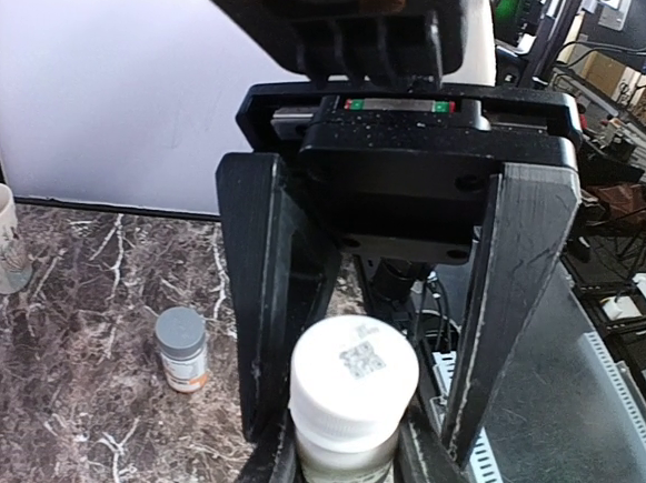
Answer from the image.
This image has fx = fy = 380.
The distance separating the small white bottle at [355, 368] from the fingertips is 3.2 centimetres.
